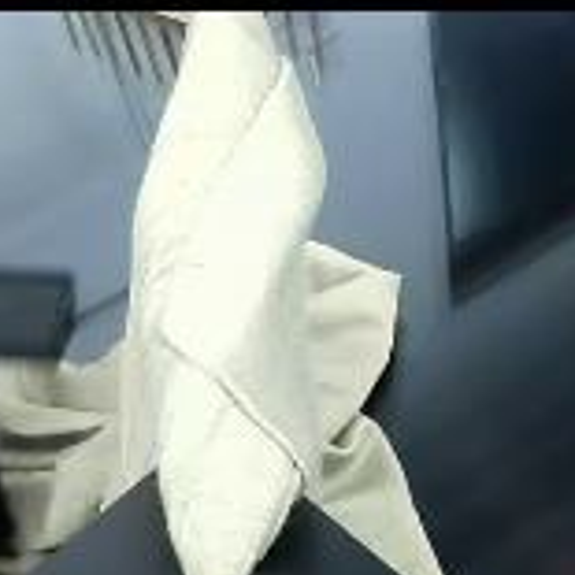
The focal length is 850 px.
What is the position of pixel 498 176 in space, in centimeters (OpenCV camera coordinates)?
(15.0, -7.8, 63.6)

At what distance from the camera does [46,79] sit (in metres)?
0.87

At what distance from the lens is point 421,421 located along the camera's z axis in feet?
1.64

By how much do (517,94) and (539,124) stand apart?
0.140 feet

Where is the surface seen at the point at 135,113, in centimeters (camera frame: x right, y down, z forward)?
(-14.1, -16.1, 79.5)

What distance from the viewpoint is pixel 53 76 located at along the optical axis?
87.1cm

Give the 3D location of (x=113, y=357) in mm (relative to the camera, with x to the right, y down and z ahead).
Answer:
(-120, 48, 576)

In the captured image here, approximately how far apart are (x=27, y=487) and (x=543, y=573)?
0.29m

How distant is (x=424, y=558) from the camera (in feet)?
1.44

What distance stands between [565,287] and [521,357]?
0.06m

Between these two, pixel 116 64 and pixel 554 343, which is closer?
pixel 554 343

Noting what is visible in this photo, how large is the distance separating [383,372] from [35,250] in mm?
317

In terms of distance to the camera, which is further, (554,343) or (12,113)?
(12,113)

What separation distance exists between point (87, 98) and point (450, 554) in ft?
1.89

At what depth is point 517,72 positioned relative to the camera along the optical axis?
0.72m

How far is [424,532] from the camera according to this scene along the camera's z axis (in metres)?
0.45

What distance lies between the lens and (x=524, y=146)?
653 mm

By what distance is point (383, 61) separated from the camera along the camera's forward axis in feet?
2.52

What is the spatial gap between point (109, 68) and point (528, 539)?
625 mm

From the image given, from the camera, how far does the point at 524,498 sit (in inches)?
17.84
